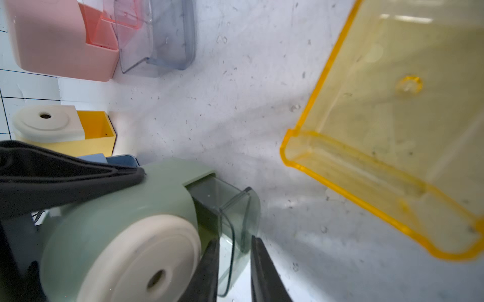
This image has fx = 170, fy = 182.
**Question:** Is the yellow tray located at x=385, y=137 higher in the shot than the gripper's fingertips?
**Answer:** yes

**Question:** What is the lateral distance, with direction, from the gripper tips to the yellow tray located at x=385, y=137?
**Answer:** right 0.058 m

